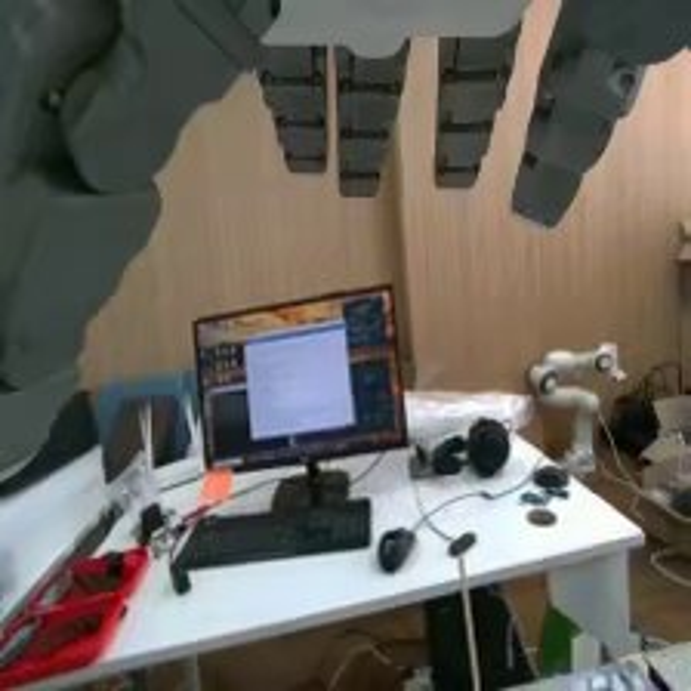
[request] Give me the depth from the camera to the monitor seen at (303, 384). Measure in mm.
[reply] 1096 millimetres
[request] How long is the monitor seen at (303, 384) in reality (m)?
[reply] 0.525 metres
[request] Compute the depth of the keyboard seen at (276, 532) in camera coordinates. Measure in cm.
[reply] 96.1 centimetres
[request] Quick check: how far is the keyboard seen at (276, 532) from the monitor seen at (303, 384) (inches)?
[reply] 11.2 inches
